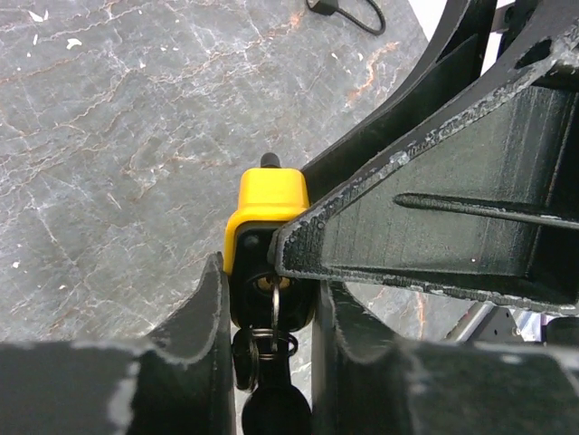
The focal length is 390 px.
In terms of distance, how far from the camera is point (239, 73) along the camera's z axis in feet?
1.133

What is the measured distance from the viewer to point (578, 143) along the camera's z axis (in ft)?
0.335

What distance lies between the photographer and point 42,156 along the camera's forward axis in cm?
23.4

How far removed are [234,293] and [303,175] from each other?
0.192ft

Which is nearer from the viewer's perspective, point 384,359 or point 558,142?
point 384,359

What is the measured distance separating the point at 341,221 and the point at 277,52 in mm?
323

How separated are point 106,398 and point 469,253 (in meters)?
0.101

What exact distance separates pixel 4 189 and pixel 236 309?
0.636 feet

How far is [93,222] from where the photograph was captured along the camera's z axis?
0.240m

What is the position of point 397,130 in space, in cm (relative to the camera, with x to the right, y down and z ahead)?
(4.1, -3.3, 14.9)

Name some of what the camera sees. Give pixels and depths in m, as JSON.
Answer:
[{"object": "yellow padlock", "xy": [268, 202], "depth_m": 0.119}]

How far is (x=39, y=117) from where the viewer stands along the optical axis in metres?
0.239

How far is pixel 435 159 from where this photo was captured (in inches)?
4.05

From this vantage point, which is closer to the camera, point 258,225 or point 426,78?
point 258,225

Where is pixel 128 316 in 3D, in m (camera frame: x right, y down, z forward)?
(-0.098, 0.060, 0.236)

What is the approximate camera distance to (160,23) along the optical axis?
311 mm

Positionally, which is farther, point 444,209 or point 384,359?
point 444,209

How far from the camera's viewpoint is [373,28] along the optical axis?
503 mm
